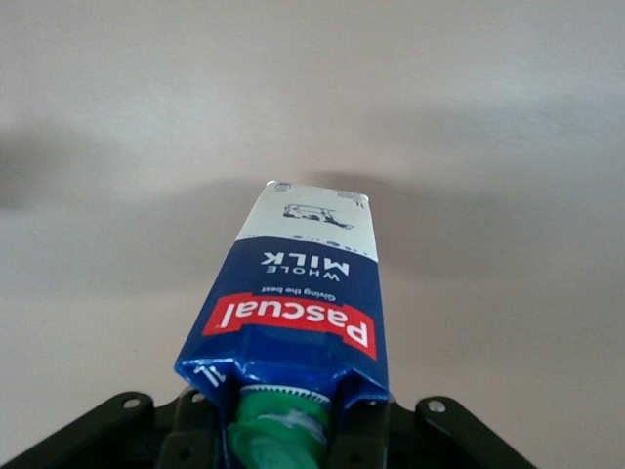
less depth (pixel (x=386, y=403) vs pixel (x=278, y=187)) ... pixel (x=386, y=403)
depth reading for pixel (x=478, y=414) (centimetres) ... 44
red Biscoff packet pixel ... no red Biscoff packet visible
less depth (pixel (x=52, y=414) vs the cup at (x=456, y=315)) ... no cup visible
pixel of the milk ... (x=298, y=302)
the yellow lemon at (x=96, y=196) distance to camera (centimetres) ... not visible
